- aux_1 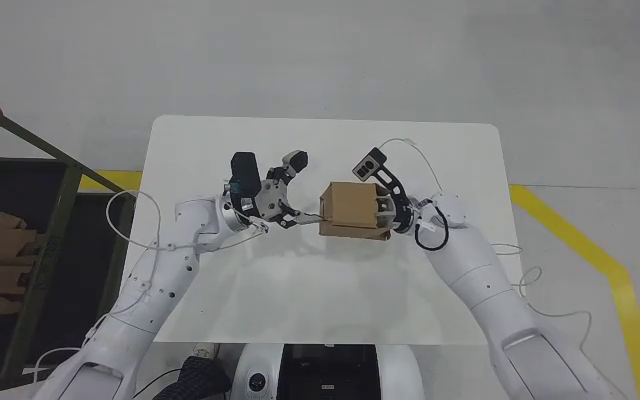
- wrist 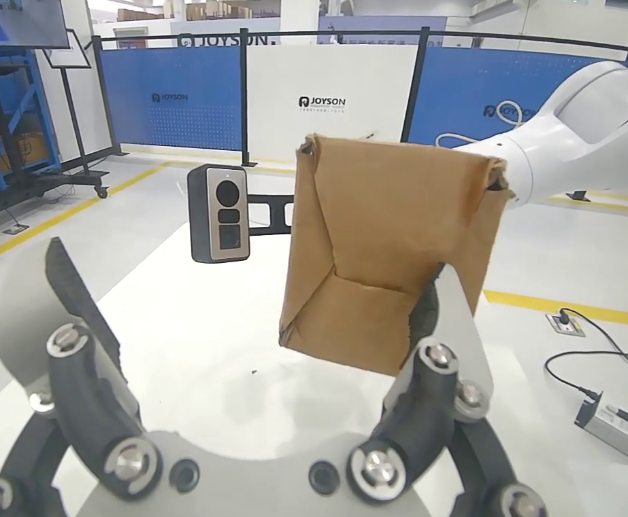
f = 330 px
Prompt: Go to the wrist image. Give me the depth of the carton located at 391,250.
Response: ~13.0 centimeters.

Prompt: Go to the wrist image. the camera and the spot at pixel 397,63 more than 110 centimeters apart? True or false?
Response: True.

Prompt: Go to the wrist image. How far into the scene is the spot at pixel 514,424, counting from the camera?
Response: ~39.2 centimeters.

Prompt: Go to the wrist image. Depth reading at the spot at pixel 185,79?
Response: ~276.2 centimeters.

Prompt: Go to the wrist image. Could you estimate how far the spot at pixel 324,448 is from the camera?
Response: ~6.6 centimeters.

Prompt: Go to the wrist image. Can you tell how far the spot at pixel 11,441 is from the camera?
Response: ~26.1 centimeters.

